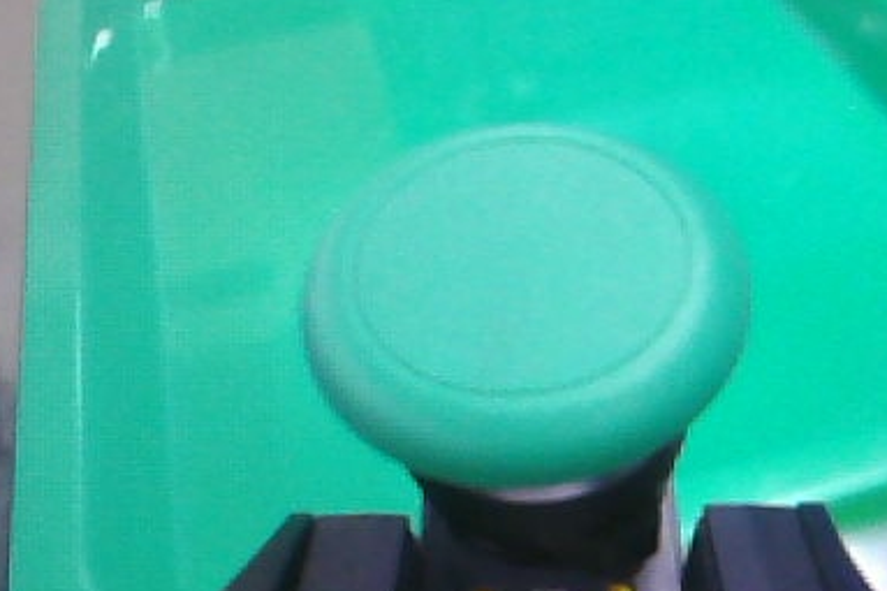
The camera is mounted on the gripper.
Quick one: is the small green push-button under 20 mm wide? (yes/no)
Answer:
No
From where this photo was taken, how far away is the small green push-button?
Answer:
92 mm
